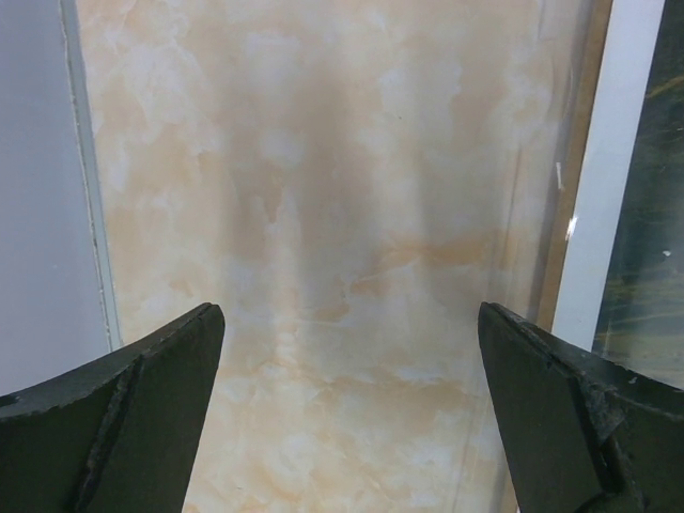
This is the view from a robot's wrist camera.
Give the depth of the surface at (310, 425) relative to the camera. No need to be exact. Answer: 18 cm
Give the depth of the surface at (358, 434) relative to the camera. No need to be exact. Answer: 17 cm
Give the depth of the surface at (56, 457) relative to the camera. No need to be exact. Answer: 7 cm
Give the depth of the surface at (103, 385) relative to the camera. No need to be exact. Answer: 8 cm
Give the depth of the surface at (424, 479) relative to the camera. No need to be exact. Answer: 17 cm
